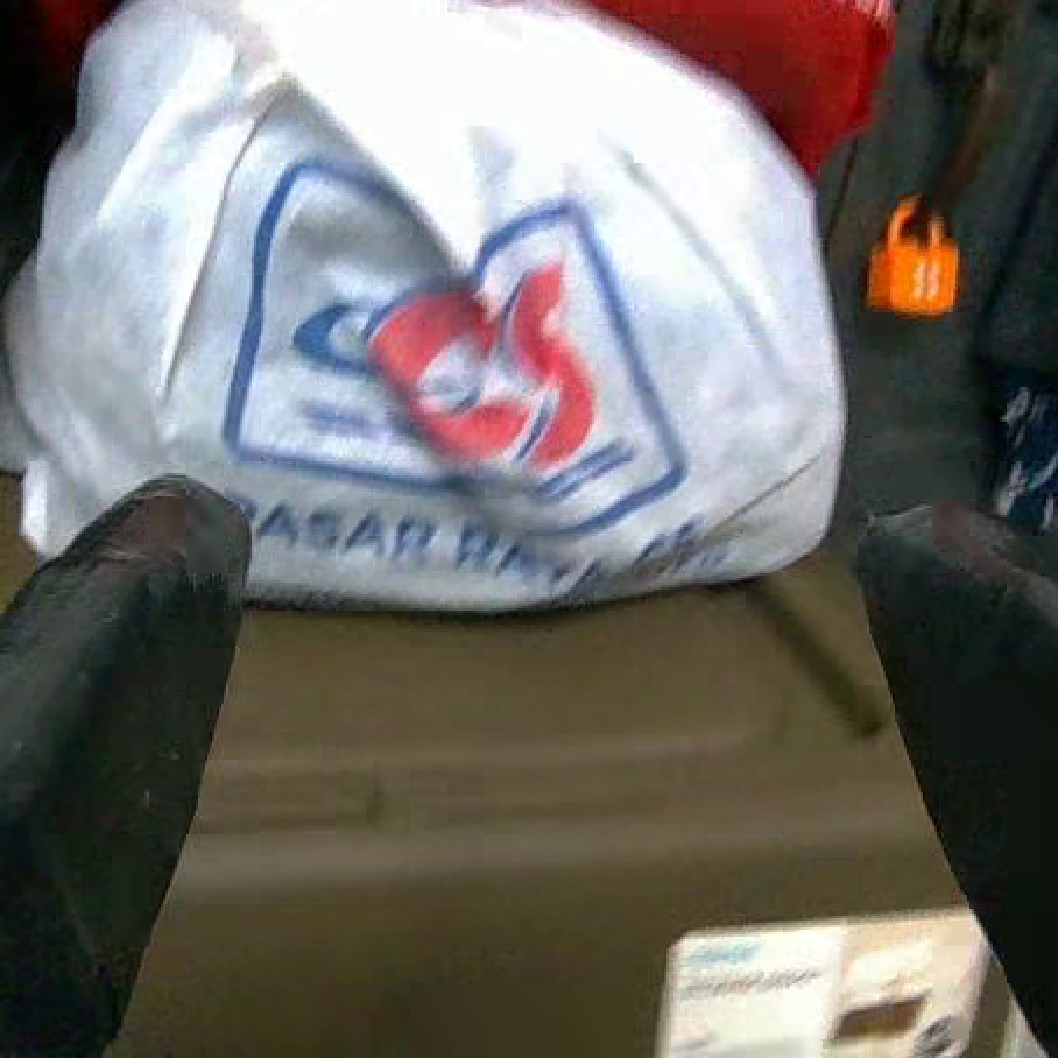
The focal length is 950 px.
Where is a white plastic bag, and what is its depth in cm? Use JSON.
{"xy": [415, 311], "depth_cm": 28.6}
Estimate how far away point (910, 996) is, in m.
0.243
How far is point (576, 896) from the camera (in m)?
0.219
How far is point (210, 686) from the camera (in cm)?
8.7
